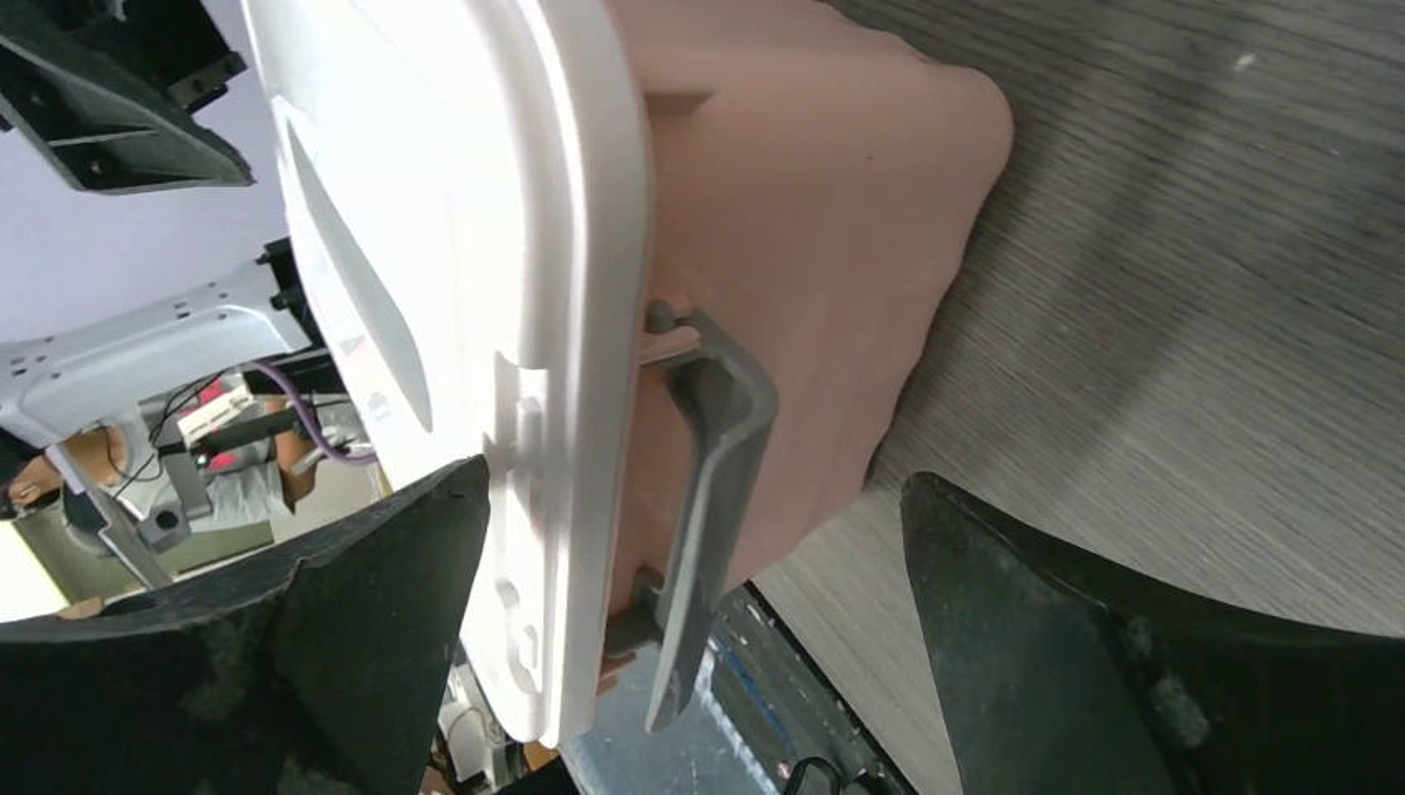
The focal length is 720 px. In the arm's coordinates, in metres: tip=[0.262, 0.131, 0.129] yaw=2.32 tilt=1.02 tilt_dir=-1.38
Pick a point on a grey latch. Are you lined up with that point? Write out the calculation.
Grey latch: pixel (719, 381)
Spot straight below the gripper: (692, 480)
Error right in the image ≈ 0.005 m
Error up in the image ≈ 0.023 m
Image right, in the arm's axes = (cos(yaw), sin(yaw)) = (cos(2.32), sin(2.32)) = (-0.681, 0.732)
Image up, in the arm's axes = (-sin(yaw), cos(yaw)) = (-0.732, -0.681)
Move = error right × image right + error up × image up = 0.005 × (-0.681, 0.732) + 0.023 × (-0.732, -0.681) = (-0.020, -0.012) m
Goal = tip + move = (0.262, 0.131) + (-0.020, -0.012) = (0.242, 0.119) m
Distance to move = √((-0.020)² + (-0.012)²) = 0.023 m
Lined up (within 0.02 m)? 0.023 ≥ 0.02, so no
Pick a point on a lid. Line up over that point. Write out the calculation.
Lid: pixel (456, 103)
Spot straight below the gripper: (692, 480)
Error right in the image ≈ -0.015 m
Error up in the image ≈ 0.073 m
Image right, in the arm's axes = (cos(yaw), sin(yaw)) = (cos(2.32), sin(2.32)) = (-0.681, 0.732)
Image up, in the arm's axes = (-sin(yaw), cos(yaw)) = (-0.732, -0.681)
Move = error right × image right + error up × image up = -0.015 × (-0.681, 0.732) + 0.073 × (-0.732, -0.681) = (-0.043, -0.061) m
Goal = tip + move = (0.262, 0.131) + (-0.043, -0.061) = (0.219, 0.070) m
Distance to move = √((-0.043)² + (-0.061)²) = 0.075 m
Lined up before the move (within 0.02 m)? 0.075 ≥ 0.02, so no
